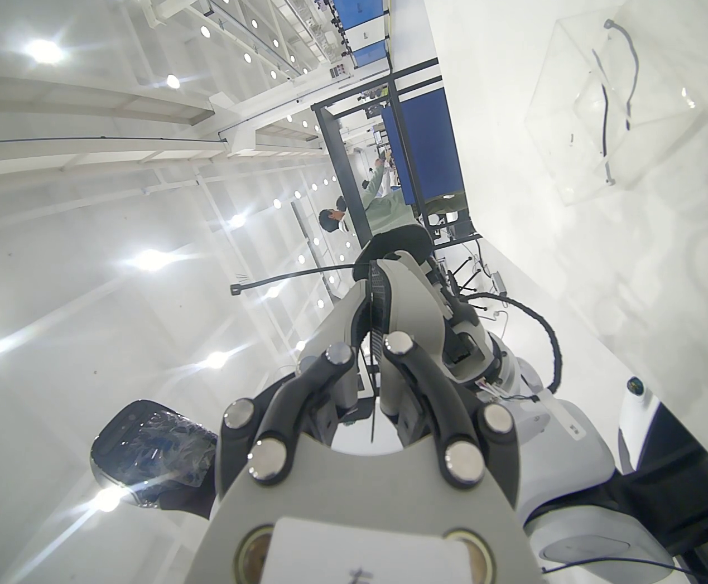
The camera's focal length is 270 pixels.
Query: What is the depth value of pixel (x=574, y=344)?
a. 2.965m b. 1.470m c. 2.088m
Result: b
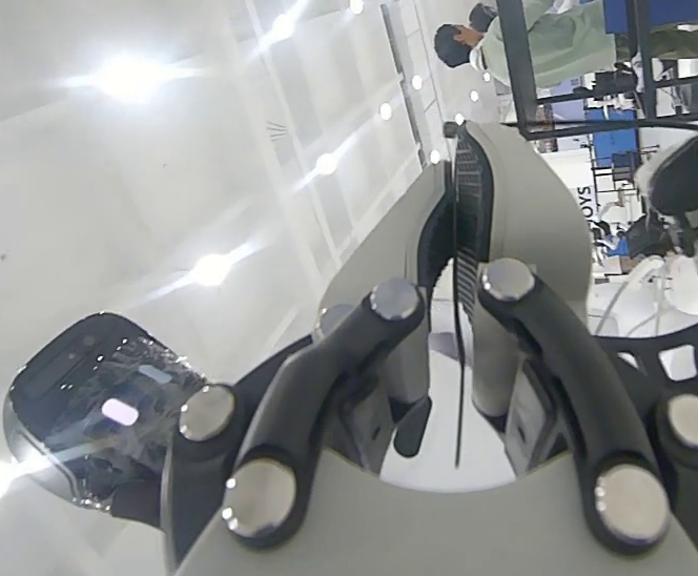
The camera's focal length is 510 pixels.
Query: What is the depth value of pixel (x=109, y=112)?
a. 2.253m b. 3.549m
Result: b
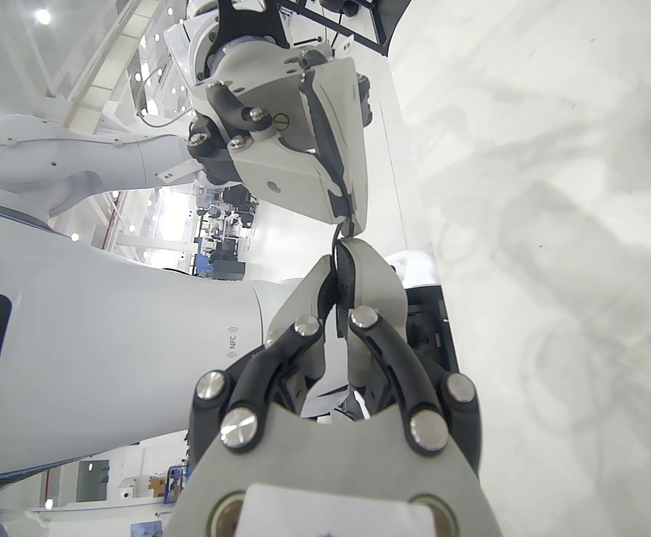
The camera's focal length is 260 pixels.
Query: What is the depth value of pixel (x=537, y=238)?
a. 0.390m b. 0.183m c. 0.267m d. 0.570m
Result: b
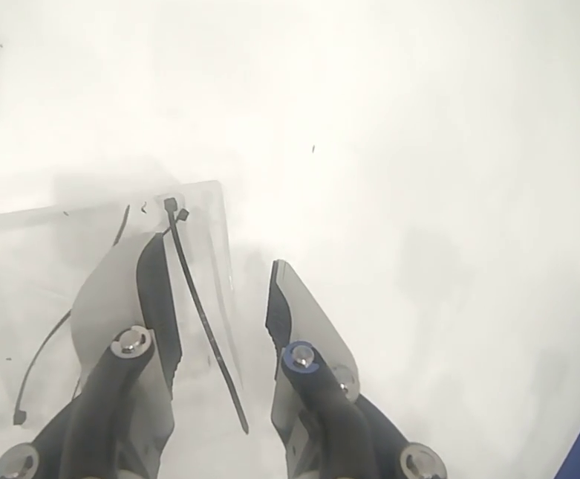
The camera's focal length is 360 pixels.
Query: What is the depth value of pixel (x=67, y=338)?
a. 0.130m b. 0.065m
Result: a
